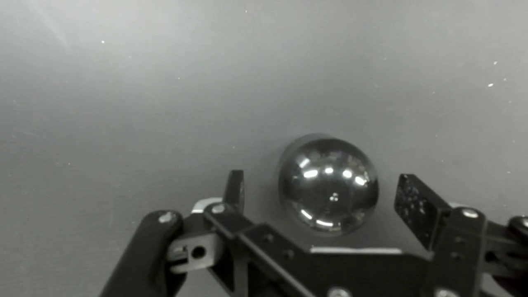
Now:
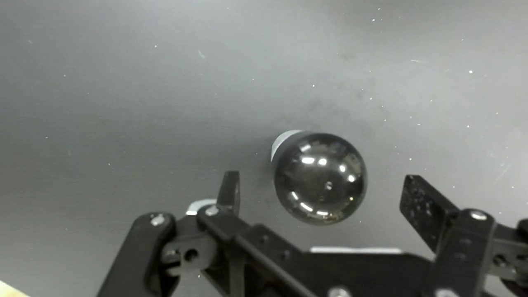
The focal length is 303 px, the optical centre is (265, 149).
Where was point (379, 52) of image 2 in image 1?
[517, 136]
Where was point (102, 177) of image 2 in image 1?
out of view
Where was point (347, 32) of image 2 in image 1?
[449, 121]
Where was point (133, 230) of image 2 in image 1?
on the gripper
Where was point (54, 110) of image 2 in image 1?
out of view
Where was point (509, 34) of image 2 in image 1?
out of view
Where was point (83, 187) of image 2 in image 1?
out of view
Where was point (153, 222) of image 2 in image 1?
on the gripper
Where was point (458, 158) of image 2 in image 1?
out of view
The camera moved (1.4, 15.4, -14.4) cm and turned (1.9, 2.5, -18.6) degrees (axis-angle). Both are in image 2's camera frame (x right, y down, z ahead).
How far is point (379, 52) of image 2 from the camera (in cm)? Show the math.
Same point in image 1: (517, 136)
Lens distortion: small
With the camera's turn undone = (517, 136) rotated by (-1.9, -2.5, 18.6) degrees = (486, 223)
Parallax in y = 223 − 52 = 171 px
Pixels from centre = 223 − 149 = 74 px
Depth = (focal length × move down − pixels from centre × move ahead) ÷ parallax = (303 × 15.4 − 74 × (-14.4)) ÷ 171 = (4666.2 − (-1065.6)) ÷ 171 = 5731.8 ÷ 171 = 33.5 cm
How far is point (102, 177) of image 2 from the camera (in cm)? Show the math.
Same point in image 1: out of view, so can't triangulate
Depth by eye ≈ 35.8 cm
